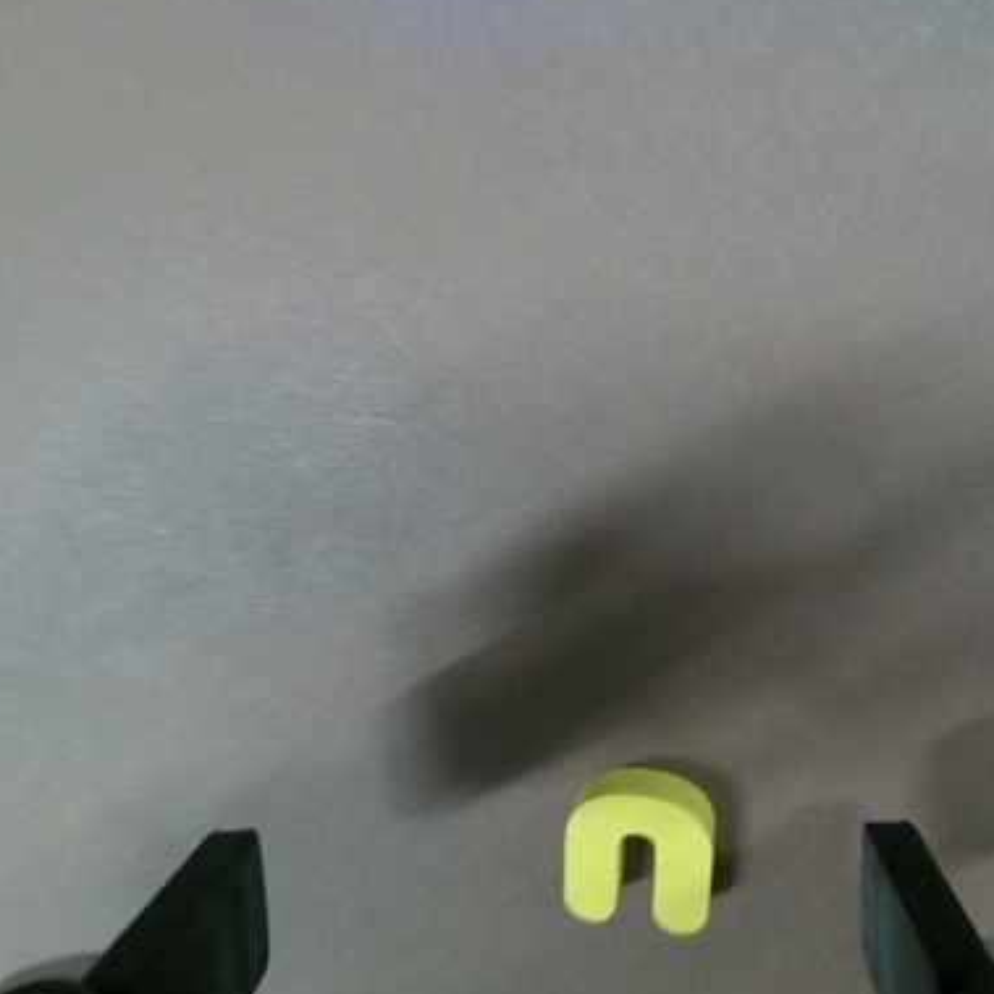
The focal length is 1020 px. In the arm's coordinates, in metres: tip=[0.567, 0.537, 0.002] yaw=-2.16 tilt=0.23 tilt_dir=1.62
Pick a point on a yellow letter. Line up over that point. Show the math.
Yellow letter: at (643, 809)
Where the gripper would land: (566, 840)
Gap right in the picture ~ 0.013 m
Gap up in the picture ~ 0.009 m
Picture right, in the arm's axes = (cos(yaw), sin(yaw)) = (cos(-2.16), sin(-2.16)) = (-0.556, -0.831)
Picture up, in the arm's axes = (-sin(yaw), cos(yaw)) = (0.831, -0.556)
Move = gap right * picture right + gap up * picture up = 0.013 * (-0.556, -0.831) + 0.009 * (0.831, -0.556) = (0.000, -0.016) m
Goal = tip + move = (0.567, 0.537) + (0.000, -0.016) = (0.567, 0.521) m
Distance to move = sqrt(0.000**2 + (-0.016)**2) = 0.016 m
Lined up before the move (within 0.02 m)? 0.016 < 0.02, so yes
